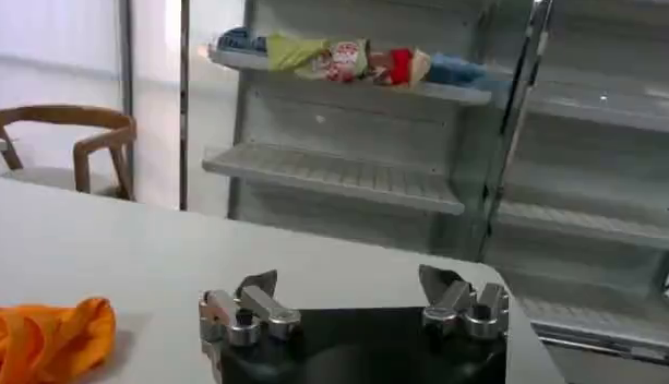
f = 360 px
Q1. The shirt near (44, 339) — depth, in cm? Format: JSON
A1. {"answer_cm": 31.0}

Q2. In terms of distance from the camera, does point (231, 277) exceed point (611, 71)? Format: JSON
A2. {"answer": false}

Q3. Work out how far point (406, 123) is from the camera's viewpoint. Give it in cm. Format: JSON
A3. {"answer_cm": 147.7}

Q4. Please report the distance between the lens and point (442, 218). Give it in cm. Format: JSON
A4. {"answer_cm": 150.9}

Q5. What depth would a depth sensor at the camera report for point (538, 227), in cm? Format: JSON
A5. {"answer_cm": 115.9}

Q6. Estimate how far from the lens point (622, 27) is. Give it in cm. Format: JSON
A6. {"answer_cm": 111.9}

